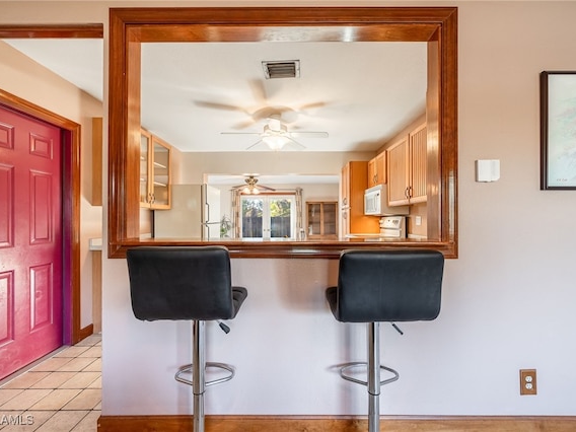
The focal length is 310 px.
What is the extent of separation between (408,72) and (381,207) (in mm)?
1716

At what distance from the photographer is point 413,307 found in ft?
4.06

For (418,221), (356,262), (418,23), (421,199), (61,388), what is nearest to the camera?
(356,262)

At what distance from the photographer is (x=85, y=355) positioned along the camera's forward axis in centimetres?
247

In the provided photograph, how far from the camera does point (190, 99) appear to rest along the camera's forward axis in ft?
9.26

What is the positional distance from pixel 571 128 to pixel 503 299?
36.0 inches

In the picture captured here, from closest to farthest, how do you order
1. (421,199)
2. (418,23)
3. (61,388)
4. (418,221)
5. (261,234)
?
(418,23), (61,388), (421,199), (418,221), (261,234)

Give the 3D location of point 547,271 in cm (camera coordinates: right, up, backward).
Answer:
(130, -28, -156)

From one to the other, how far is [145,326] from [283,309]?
711 millimetres

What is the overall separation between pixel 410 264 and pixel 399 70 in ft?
5.53

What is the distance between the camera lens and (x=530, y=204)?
1568 mm

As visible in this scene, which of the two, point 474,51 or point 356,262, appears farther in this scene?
point 474,51

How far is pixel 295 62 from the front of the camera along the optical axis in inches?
84.3

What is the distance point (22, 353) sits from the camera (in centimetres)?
225

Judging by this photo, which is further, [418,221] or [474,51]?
[418,221]

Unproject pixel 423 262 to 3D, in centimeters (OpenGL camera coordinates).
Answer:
(53, -18, -121)

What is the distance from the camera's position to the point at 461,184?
5.15 feet

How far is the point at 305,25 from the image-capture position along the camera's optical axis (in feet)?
5.09

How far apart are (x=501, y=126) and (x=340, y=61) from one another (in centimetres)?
111

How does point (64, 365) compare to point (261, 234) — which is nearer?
point (64, 365)

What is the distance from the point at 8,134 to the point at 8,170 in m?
0.25

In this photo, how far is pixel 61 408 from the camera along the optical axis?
181cm

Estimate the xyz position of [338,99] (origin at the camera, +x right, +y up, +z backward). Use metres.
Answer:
(0.46, 1.05, -2.82)
